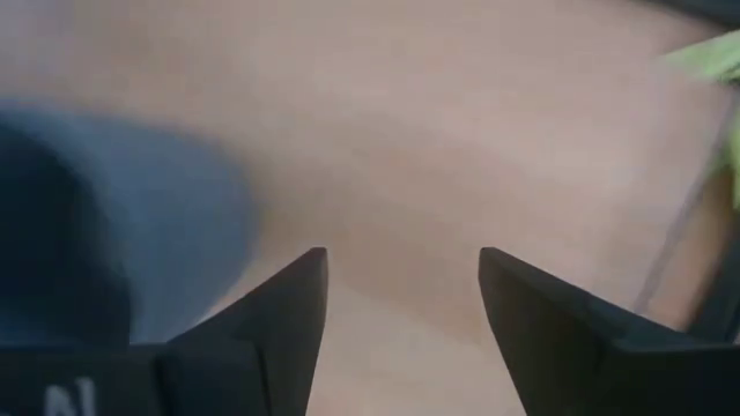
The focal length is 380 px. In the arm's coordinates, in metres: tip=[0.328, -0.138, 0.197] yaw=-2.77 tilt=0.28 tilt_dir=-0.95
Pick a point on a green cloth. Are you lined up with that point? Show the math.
Green cloth: pixel (710, 58)
Spot straight below the gripper: (402, 241)
Offset right in the image ≈ 0.123 m
Offset up in the image ≈ 0.076 m
Image right, in the arm's axes = (cos(yaw), sin(yaw)) = (cos(-2.77), sin(-2.77)) = (-0.932, -0.363)
Image up, in the arm's axes = (-sin(yaw), cos(yaw)) = (0.363, -0.932)
Move = offset right × image right + offset up × image up = 0.123 × (-0.932, -0.363) + 0.076 × (0.363, -0.932) = (-0.087, -0.115) m
Goal = tip + move = (0.328, -0.138) + (-0.087, -0.115) = (0.241, -0.253) m
Distance to move = √((-0.087)² + (-0.115)²) = 0.144 m
Lined up (within 0.02 m)? 0.144 ≥ 0.02, so no
